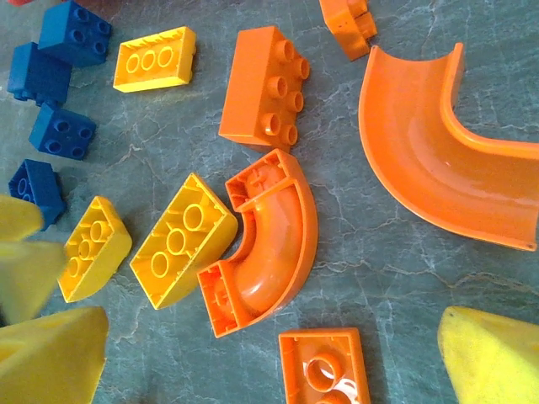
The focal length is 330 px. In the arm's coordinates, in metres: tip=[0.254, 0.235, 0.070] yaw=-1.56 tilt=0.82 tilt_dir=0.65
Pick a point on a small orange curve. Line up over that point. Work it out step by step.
Small orange curve: at (468, 183)
Where the gripper would land: (343, 301)
Error right in the image ≈ 0.050 m
Error up in the image ≈ 0.043 m
Image right, in the arm's axes = (cos(yaw), sin(yaw)) = (cos(-1.56), sin(-1.56)) = (0.011, -1.000)
Image up, in the arm's axes = (-sin(yaw), cos(yaw)) = (1.000, 0.011)
Move = error right × image right + error up × image up = 0.050 × (0.011, -1.000) + 0.043 × (1.000, 0.011) = (0.044, -0.050) m
Goal = tip + move = (0.254, 0.235) + (0.044, -0.050) = (0.298, 0.185) m
Length of the move = √(0.044² + (-0.050)²) = 0.067 m
Lined up to begin with (within 0.02 m)? 0.067 ≥ 0.02, so no
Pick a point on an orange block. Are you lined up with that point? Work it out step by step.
Orange block: at (264, 97)
Where the gripper would land: (343, 301)
Error right in the image ≈ -0.019 m
Error up in the image ≈ 0.084 m
Image right, in the arm's axes = (cos(yaw), sin(yaw)) = (cos(-1.56), sin(-1.56)) = (0.011, -1.000)
Image up, in the arm's axes = (-sin(yaw), cos(yaw)) = (1.000, 0.011)
Move = error right × image right + error up × image up = -0.019 × (0.011, -1.000) + 0.084 × (1.000, 0.011) = (0.084, 0.020) m
Goal = tip + move = (0.254, 0.235) + (0.084, 0.020) = (0.338, 0.255) m
Length of the move = √(0.084² + 0.020²) = 0.086 m
Lined up (within 0.02 m)? 0.086 ≥ 0.02, so no
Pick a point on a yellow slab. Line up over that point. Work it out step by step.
Yellow slab: at (195, 229)
Where the gripper would land: (343, 301)
Error right in the image ≈ -0.063 m
Error up in the image ≈ 0.032 m
Image right, in the arm's axes = (cos(yaw), sin(yaw)) = (cos(-1.56), sin(-1.56)) = (0.011, -1.000)
Image up, in the arm's axes = (-sin(yaw), cos(yaw)) = (1.000, 0.011)
Move = error right × image right + error up × image up = -0.063 × (0.011, -1.000) + 0.032 × (1.000, 0.011) = (0.031, 0.063) m
Goal = tip + move = (0.254, 0.235) + (0.031, 0.063) = (0.285, 0.298) m
Length of the move = √(0.031² + 0.063²) = 0.070 m
Lined up to begin with (within 0.02 m)? 0.070 ≥ 0.02, so no
